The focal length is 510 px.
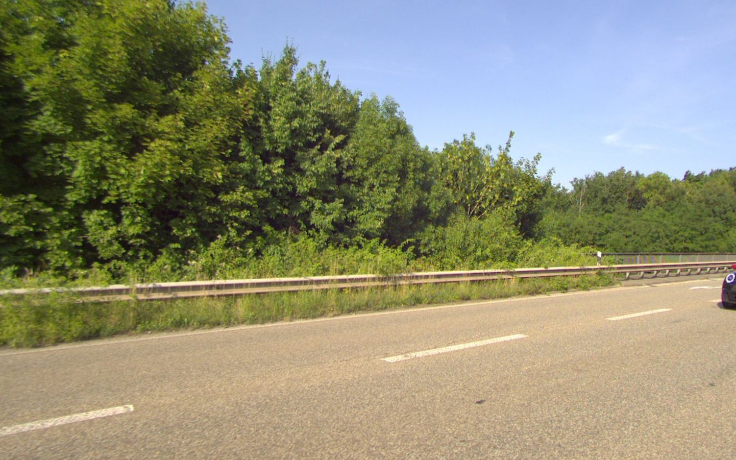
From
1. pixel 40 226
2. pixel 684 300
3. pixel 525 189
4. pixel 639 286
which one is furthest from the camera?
pixel 525 189

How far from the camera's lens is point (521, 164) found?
24058mm

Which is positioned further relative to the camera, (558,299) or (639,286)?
(639,286)

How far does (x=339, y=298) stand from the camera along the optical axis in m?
10.9

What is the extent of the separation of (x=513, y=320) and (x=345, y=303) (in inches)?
137

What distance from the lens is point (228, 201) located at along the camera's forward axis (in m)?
11.9

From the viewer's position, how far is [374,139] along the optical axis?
1522 cm

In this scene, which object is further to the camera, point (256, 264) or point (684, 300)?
point (684, 300)

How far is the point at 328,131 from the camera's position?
51.9 ft

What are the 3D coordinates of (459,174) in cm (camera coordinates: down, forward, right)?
(-210, 2001, 366)

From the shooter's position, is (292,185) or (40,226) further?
(292,185)

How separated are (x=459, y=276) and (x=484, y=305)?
1.86 meters

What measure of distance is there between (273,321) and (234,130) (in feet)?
18.7

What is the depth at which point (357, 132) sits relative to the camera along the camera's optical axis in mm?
15423

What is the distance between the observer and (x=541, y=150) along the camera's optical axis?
76.2 feet

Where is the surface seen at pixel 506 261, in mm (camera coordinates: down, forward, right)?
(1114, 18243, 5059)

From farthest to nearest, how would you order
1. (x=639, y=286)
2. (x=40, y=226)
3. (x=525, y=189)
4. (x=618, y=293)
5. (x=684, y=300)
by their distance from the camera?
(x=525, y=189) → (x=639, y=286) → (x=618, y=293) → (x=684, y=300) → (x=40, y=226)

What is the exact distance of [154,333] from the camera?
27.3ft

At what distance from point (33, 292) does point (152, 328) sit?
1785 mm

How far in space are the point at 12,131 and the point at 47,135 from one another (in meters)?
0.67

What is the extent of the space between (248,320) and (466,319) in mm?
4088

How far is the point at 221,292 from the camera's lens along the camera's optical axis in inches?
385

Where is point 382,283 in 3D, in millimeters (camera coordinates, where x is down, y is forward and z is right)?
(1230, 12167, 344)
